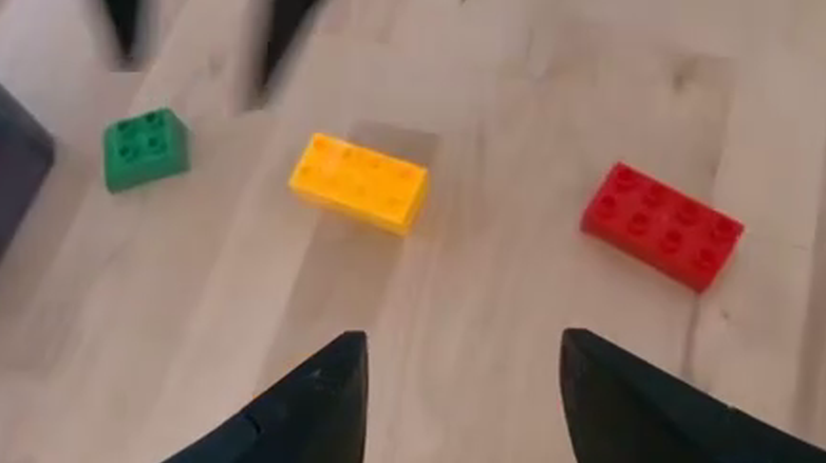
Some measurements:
the green block how wide
(Unit: cm)
Answer: 4.6 centimetres
What's the depth to the green block? (Unit: cm)
Answer: 33.0 centimetres
